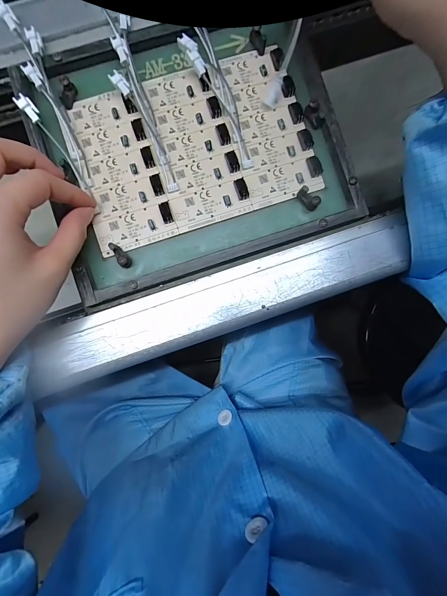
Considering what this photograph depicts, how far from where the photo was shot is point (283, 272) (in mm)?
229

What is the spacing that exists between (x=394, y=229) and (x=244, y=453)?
0.843 feet

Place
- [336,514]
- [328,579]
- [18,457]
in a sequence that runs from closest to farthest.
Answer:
[328,579] < [18,457] < [336,514]

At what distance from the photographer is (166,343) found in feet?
0.727

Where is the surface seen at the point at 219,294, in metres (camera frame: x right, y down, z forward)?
(-0.003, -0.003, 0.226)

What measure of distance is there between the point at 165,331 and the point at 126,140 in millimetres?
159

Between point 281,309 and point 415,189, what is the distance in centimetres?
12.6

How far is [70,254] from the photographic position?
19.7cm

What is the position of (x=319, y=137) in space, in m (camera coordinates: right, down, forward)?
(0.082, -0.137, 0.241)

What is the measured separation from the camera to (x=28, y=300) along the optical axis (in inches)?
6.88

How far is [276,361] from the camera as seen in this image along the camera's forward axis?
0.412 meters

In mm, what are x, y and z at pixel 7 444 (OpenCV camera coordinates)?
(-147, 99, 191)

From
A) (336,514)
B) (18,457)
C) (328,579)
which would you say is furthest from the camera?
(336,514)

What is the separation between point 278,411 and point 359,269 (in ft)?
0.619

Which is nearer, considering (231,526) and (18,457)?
(18,457)

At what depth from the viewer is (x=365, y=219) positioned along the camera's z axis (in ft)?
0.792

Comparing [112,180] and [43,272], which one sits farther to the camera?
[112,180]

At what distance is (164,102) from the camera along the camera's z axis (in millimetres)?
235

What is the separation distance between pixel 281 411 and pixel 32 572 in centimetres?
26.7

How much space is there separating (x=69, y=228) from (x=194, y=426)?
11.15 inches

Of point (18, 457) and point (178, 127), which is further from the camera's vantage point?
point (178, 127)

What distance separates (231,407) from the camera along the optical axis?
361 mm

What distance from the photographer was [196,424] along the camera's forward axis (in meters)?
0.369
